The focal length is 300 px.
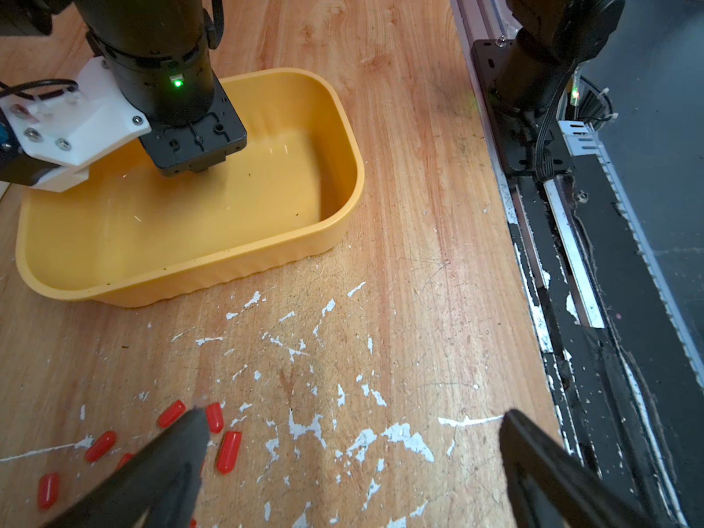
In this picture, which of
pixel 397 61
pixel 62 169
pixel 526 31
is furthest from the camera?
pixel 397 61

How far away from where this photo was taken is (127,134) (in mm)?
185

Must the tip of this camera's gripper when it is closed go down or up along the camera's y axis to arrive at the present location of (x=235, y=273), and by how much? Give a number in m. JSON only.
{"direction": "up", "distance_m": 0.041}

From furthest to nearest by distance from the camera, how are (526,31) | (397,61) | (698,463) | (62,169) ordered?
(397,61) > (526,31) > (698,463) > (62,169)

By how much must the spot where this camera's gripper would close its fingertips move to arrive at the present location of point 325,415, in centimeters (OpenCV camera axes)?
(-1.9, 5.7, 12.6)

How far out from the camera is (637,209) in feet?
0.963

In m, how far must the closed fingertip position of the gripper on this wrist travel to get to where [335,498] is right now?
0.148

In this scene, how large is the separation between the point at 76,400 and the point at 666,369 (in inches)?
17.96

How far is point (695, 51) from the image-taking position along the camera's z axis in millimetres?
384

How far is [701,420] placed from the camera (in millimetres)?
226

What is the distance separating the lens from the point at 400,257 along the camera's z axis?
271mm

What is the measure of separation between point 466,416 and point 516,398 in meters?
0.042

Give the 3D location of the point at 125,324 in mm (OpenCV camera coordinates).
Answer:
(-186, 46, 243)

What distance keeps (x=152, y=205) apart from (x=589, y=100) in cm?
49.4

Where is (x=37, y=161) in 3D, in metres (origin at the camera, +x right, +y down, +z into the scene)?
(-0.186, -0.057, 0.172)

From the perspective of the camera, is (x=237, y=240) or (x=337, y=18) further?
(x=337, y=18)

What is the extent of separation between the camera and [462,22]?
415mm

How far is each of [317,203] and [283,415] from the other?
0.568ft

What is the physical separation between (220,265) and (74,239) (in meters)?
0.132

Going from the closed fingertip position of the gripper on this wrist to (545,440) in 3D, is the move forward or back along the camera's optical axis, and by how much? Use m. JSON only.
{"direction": "back", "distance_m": 0.018}

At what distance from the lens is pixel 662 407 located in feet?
0.751

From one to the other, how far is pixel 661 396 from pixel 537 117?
0.868ft

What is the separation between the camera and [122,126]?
7.26 inches

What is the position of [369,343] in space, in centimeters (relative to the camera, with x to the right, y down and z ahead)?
(1.5, 6.0, 24.2)

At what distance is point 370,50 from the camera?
0.379m

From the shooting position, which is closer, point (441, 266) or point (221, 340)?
point (221, 340)
